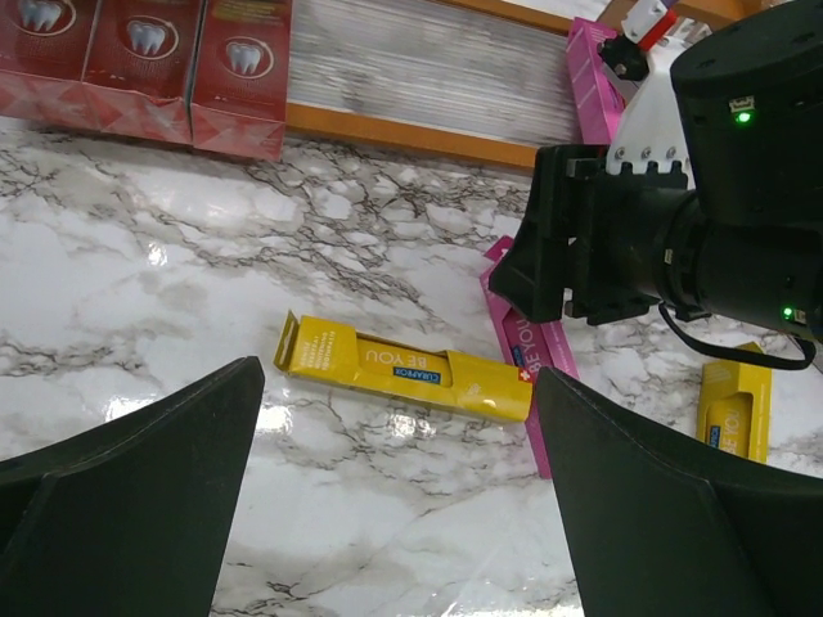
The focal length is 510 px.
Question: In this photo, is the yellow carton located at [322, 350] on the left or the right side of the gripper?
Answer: left

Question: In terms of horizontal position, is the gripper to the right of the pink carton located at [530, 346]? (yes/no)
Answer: No

